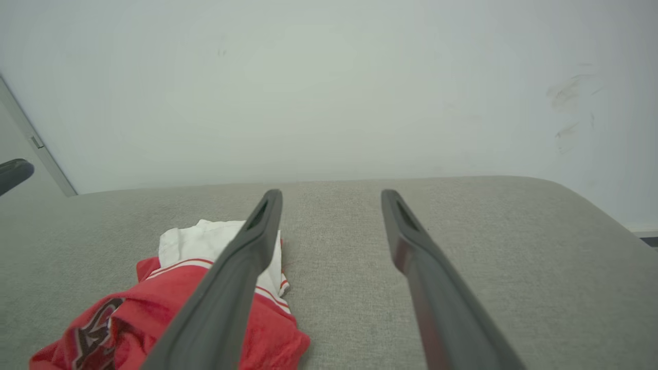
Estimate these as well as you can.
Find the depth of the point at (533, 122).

roughly 54.8 centimeters

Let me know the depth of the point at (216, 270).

roughly 6.9 centimeters

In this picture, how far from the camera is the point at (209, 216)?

roughly 39.8 centimeters

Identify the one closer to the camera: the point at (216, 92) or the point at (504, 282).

the point at (504, 282)

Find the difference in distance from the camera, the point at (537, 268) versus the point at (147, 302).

roughly 11.0 centimeters

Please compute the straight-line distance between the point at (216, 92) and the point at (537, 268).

roughly 65.5 centimeters

